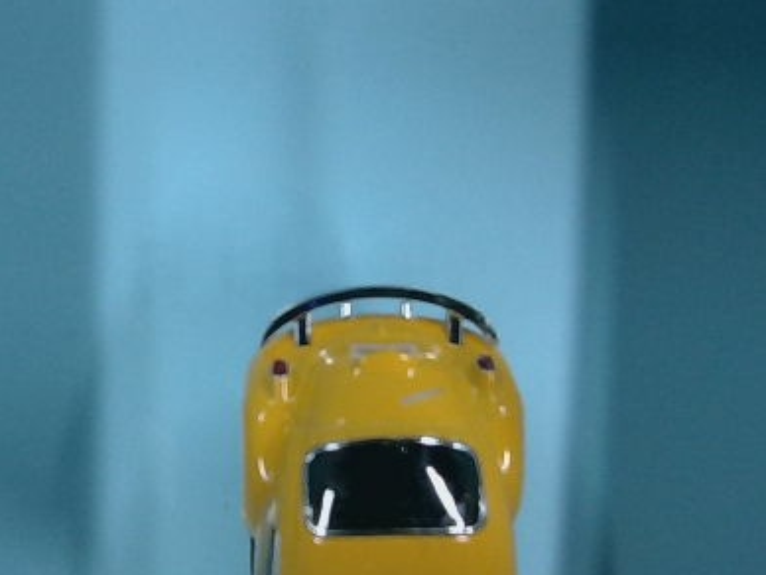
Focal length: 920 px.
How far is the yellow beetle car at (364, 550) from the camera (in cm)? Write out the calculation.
Real size ≈ 4.1 cm
Opposite edges: (255, 550), (512, 550)
Size in pixels = 512 - 255 = 257 px
Depth = focal length · real size / size in pixels = 920 · 4.1 / 257 = 14.7 cm
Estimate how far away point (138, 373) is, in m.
0.191
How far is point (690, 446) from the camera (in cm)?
20.2
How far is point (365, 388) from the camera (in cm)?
14.1
